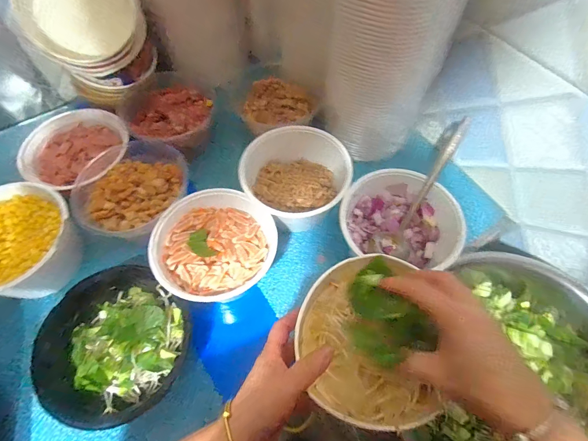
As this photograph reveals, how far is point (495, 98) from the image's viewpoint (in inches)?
20.07

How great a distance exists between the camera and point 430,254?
0.510 m

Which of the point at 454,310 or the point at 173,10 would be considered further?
the point at 173,10

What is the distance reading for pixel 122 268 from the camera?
503 mm

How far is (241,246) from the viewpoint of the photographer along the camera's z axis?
480mm

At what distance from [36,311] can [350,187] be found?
0.521 metres

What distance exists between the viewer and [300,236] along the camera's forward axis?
0.554 meters

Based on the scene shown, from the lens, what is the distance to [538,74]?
0.449 m

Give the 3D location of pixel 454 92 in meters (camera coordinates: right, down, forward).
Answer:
(0.262, -0.208, 0.546)

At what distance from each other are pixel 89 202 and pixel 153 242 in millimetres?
143

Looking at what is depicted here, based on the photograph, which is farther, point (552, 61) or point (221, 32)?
point (221, 32)

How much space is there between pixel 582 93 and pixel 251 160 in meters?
0.447

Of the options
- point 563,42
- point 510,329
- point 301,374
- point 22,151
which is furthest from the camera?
point 22,151

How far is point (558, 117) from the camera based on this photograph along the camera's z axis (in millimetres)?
456

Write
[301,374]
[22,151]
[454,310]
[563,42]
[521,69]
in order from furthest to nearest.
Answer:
[22,151] > [521,69] > [563,42] > [301,374] > [454,310]

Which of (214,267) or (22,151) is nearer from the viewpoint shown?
(214,267)

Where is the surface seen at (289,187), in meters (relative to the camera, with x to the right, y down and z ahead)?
(-0.007, -0.056, 0.563)

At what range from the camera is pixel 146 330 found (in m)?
0.445

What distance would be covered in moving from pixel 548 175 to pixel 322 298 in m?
0.403

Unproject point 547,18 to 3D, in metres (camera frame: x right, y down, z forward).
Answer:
(0.306, -0.244, 0.405)

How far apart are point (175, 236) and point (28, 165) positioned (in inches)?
12.41

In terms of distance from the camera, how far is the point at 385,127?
1.918 ft

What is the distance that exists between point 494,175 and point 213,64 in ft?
1.854
